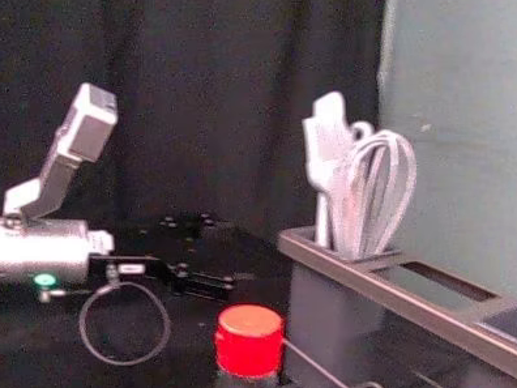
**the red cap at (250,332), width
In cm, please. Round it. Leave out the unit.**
3

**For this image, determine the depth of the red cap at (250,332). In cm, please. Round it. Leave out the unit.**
22

